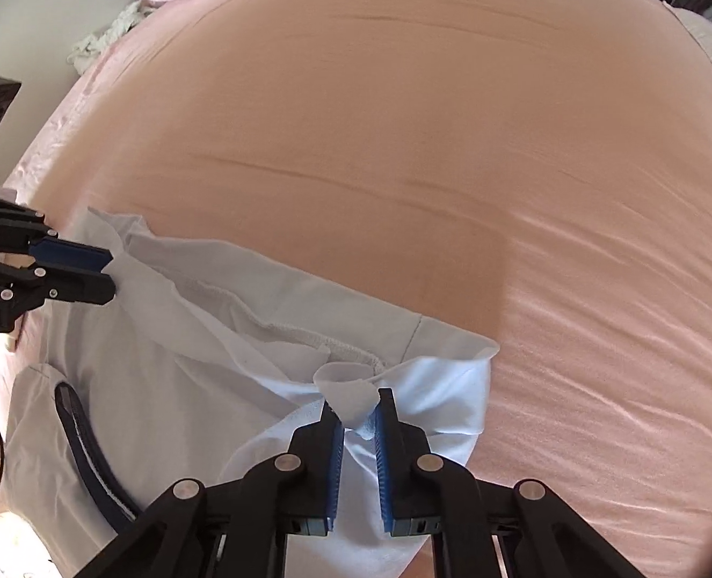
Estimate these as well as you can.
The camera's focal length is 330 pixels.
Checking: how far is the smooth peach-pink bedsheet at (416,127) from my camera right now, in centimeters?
roughly 20.4 cm
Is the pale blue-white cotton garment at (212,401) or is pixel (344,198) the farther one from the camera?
pixel (344,198)
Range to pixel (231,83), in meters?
roughly 0.278 m
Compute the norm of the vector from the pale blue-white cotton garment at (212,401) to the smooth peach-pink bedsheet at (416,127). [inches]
roughly 8.2 in
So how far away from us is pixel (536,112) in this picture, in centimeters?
roughly 19.5 cm
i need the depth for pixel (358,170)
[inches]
roughly 7.8 in
